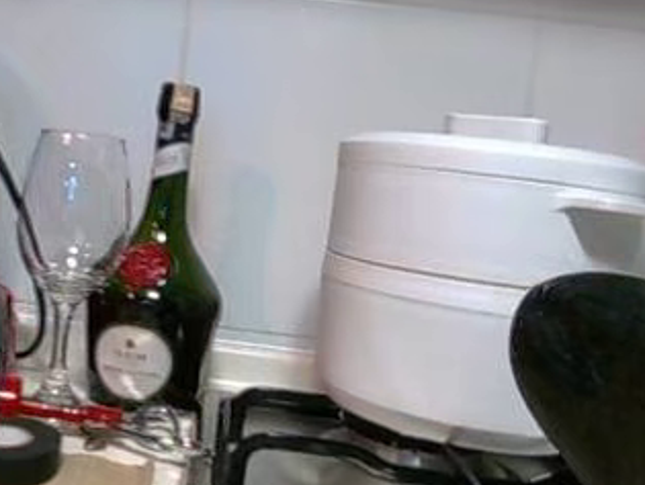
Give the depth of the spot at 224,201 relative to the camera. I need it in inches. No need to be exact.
The spot at 224,201 sits about 27 in away.

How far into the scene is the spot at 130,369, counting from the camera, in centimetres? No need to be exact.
57 cm from the camera.

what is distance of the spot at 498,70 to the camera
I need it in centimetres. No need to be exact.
Approximately 71 cm.

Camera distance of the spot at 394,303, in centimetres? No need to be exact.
49 cm, roughly.

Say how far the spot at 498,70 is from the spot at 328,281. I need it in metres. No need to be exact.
They're about 0.28 m apart.

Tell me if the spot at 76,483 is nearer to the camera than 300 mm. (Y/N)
N

